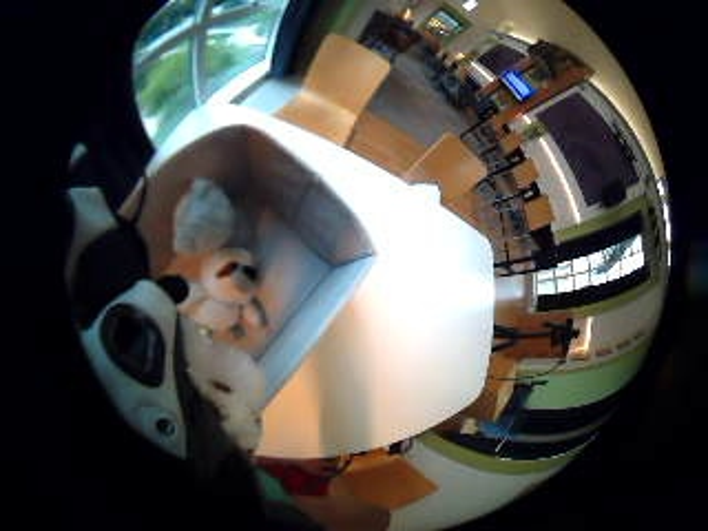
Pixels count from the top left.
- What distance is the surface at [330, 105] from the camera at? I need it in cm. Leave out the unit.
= 70.2
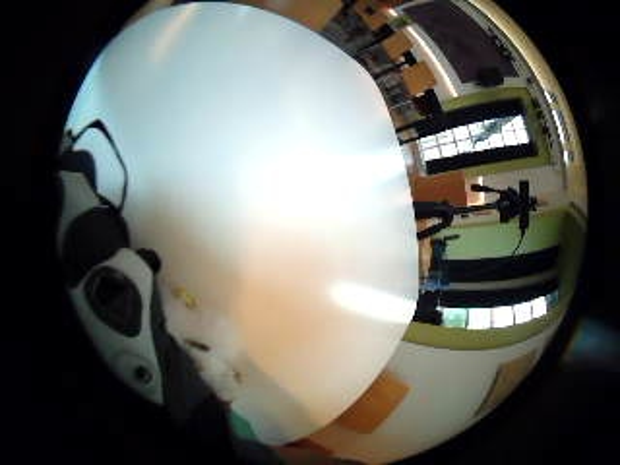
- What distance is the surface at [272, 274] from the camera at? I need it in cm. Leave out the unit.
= 8.1
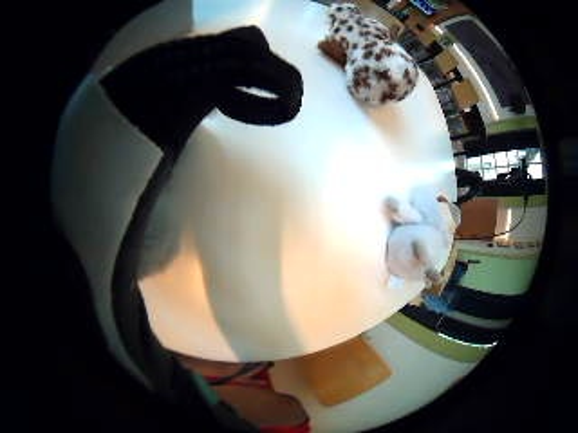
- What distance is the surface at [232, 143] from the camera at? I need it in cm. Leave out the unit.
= 10.0
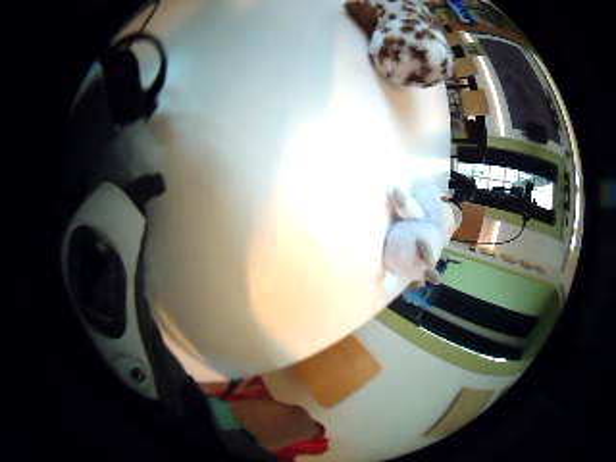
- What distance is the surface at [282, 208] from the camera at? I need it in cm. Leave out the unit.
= 8.5
